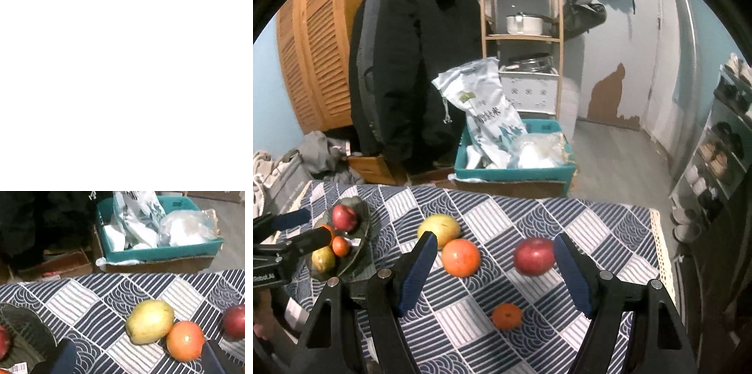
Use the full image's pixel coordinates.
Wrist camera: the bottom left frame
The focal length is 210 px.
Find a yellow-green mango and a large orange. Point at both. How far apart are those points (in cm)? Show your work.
Yellow-green mango: pixel (150, 321), depth ≈ 30.6 cm
Large orange: pixel (185, 341), depth ≈ 30.4 cm
Offset across the image ≈ 6.2 cm
Depth offset = 30.6 − 30.4 = 0.2 cm
Distance = √(offset across the image² + depth offset²) = √(6.2² + 0.2²) = 6.2 cm
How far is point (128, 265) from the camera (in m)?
0.557
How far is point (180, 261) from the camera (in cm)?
60.1
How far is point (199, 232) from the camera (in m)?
0.606
